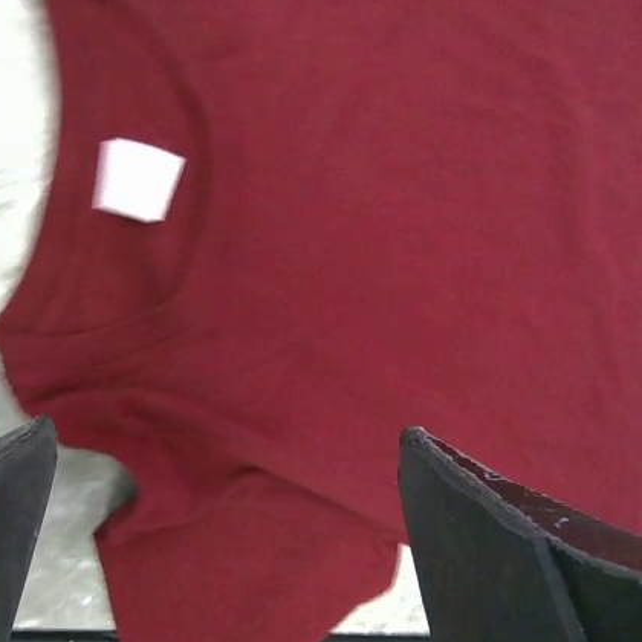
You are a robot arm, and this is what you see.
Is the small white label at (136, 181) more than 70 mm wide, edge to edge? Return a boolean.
False

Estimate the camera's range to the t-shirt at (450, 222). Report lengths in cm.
Approximately 38 cm.

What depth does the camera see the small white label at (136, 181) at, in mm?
281 mm from the camera.

